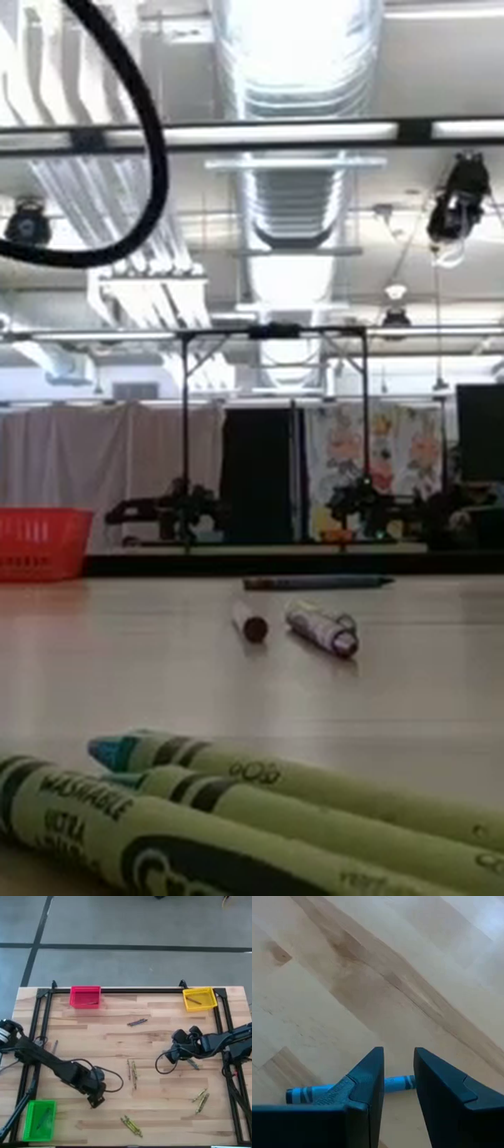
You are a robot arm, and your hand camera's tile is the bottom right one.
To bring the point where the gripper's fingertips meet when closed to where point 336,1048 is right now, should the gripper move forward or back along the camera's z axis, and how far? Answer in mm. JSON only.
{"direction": "forward", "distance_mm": 37}

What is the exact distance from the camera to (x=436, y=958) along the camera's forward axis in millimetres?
177

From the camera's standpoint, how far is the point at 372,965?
16.8cm

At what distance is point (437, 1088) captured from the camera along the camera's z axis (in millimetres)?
76

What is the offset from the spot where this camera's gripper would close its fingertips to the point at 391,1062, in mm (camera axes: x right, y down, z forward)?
(-5, 8, 39)

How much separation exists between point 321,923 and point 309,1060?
10.3cm

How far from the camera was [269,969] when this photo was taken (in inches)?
6.17

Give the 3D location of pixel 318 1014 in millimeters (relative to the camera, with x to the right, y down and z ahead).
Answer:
(-39, -5, 151)

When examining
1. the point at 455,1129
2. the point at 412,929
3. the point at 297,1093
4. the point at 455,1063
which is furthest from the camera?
the point at 412,929

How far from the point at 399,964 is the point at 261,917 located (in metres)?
0.106

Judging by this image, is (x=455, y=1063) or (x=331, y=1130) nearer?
(x=331, y=1130)

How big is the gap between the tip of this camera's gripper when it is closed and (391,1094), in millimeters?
43

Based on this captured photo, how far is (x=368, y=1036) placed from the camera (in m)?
0.151

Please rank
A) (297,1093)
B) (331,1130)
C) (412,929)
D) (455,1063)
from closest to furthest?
(331,1130) < (297,1093) < (455,1063) < (412,929)

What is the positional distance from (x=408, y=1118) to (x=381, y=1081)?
7.1 centimetres

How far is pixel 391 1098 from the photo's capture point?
0.141 m

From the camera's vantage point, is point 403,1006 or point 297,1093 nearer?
point 297,1093

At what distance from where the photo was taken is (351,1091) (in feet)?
0.212

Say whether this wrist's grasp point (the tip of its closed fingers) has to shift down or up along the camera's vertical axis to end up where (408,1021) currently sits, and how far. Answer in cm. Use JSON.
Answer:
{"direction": "up", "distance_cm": 1.9}

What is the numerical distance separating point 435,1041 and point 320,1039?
7.7cm

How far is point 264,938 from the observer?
0.535 ft

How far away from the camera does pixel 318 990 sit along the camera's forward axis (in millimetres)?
156

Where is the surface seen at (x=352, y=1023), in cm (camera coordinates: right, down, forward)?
(-1.6, 0.1, 15.3)

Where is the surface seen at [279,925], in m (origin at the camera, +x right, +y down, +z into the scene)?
(-0.072, -0.070, 0.168)

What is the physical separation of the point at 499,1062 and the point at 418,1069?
3.54 inches

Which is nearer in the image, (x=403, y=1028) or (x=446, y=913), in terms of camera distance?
(x=403, y=1028)

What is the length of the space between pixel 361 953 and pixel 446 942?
7.0 cm
